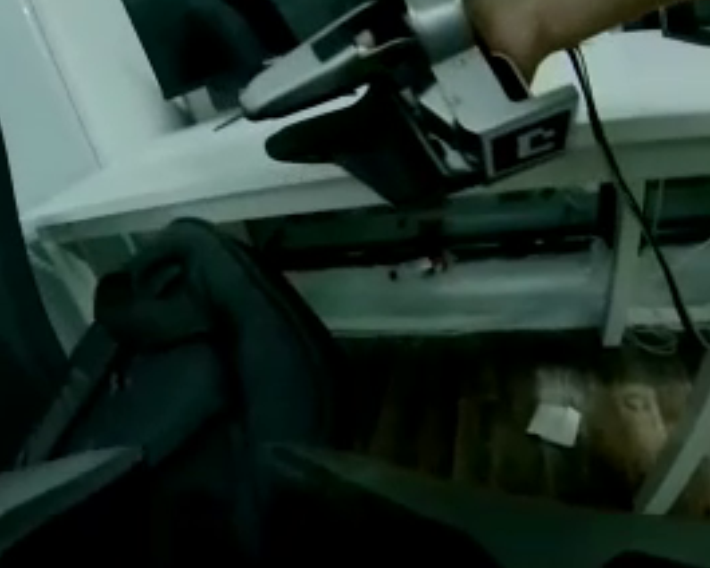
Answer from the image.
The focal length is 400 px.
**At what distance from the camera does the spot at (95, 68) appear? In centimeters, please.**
88 cm

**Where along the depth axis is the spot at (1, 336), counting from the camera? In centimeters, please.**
37 cm

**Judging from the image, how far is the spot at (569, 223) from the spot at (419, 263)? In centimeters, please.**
60 cm

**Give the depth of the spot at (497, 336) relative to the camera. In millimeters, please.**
1318 mm

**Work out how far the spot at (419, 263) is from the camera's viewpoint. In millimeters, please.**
1610 mm

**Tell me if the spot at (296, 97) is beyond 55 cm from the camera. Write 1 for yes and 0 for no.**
0

